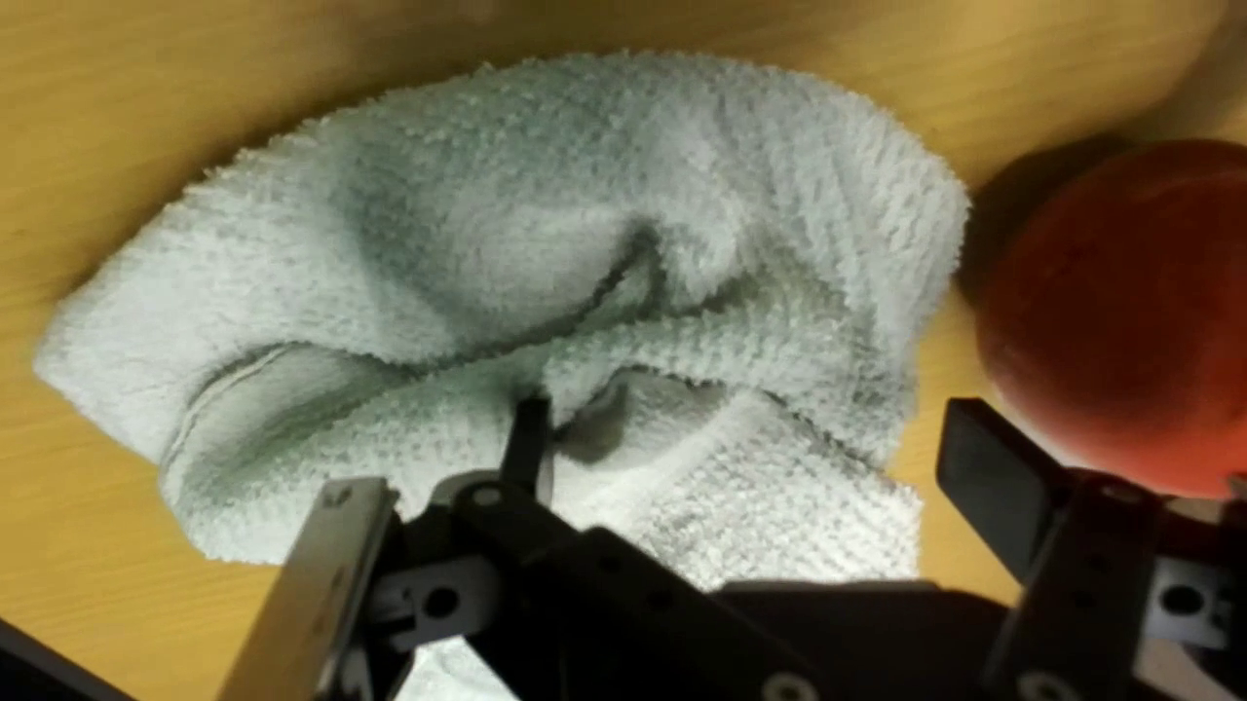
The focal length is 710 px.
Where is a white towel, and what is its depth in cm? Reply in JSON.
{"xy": [584, 166], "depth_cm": 13.6}
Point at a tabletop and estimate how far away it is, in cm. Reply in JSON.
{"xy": [97, 166], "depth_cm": 14.6}
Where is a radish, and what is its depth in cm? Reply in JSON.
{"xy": [1119, 316], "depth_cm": 12.9}
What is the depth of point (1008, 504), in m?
0.134
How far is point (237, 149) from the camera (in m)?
0.148
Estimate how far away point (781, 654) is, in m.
0.073
